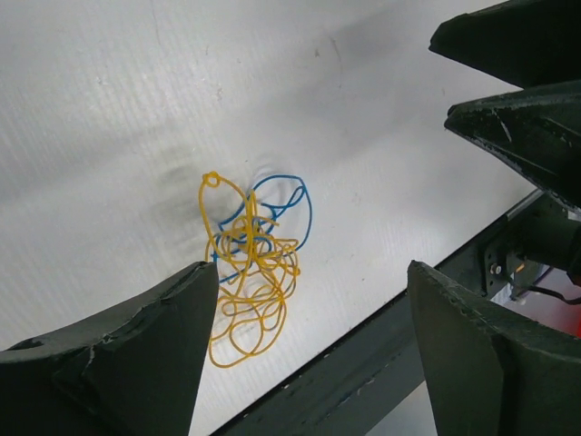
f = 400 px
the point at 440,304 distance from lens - 10.6cm
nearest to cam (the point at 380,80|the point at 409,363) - the point at 380,80
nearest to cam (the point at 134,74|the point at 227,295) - the point at 134,74
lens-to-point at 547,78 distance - 21.6cm
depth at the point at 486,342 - 7.7cm
